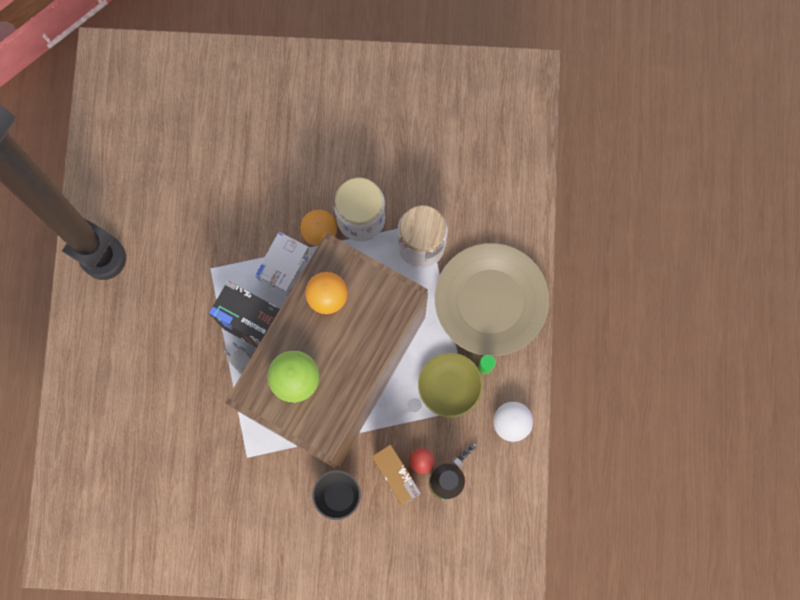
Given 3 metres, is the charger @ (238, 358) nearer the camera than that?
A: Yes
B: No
A
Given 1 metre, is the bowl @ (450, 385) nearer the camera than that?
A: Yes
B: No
B
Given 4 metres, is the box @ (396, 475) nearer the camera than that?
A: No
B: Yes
B
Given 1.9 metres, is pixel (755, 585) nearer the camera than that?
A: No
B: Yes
A
